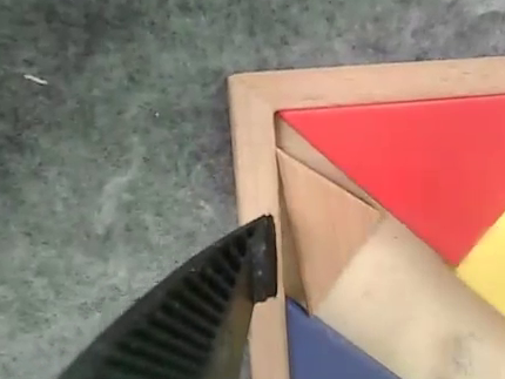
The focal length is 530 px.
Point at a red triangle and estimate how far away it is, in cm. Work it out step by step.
Pixel: (445, 163)
Edges: (444, 100), (456, 262)
Apparent span = √((456 − 444)² + (262 − 100)²) = 162 px
Physical span ≈ 5.0 cm
Depth = focal length × physical span / apparent span = 530 × 5.0 / 162 = 16.4 cm
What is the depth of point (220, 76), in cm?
14.8
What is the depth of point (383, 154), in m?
0.15
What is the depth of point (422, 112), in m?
0.15
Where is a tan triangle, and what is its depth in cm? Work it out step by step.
Pixel: (330, 222)
Edges: (292, 231), (377, 213)
Apparent span = √((377 − 292)² + (231 − 213)²) = 87 px
Physical span ≈ 2.6 cm
Depth = focal length × physical span / apparent span = 530 × 2.6 / 87 = 15.8 cm
